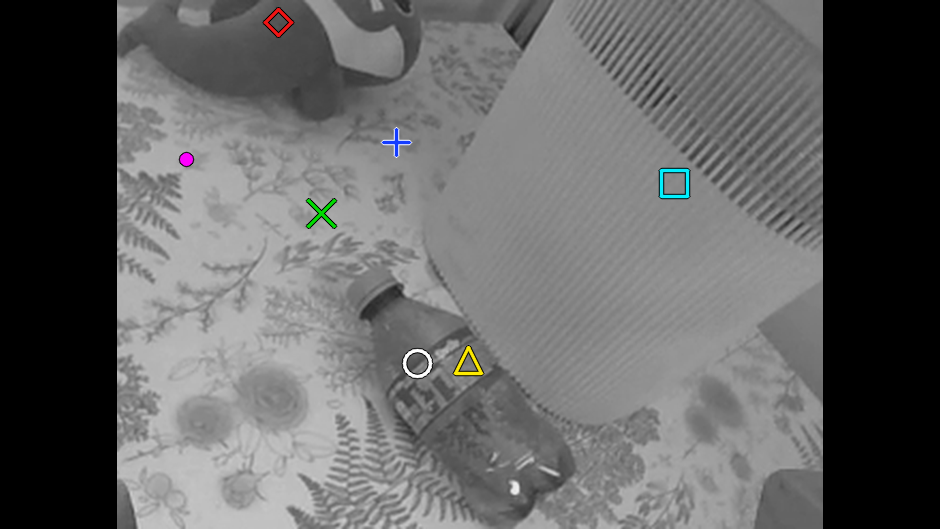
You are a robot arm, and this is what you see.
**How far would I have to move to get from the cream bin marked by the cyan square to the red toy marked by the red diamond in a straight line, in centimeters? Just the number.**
30.0

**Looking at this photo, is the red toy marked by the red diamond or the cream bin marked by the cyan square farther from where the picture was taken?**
red toy

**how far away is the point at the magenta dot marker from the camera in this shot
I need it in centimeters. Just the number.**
52.9

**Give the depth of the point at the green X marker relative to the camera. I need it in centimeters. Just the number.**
56.3

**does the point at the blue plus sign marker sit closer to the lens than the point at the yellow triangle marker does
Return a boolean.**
False

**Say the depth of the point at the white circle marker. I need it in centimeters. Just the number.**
45.6

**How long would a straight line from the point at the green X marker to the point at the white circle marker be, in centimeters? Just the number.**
15.6

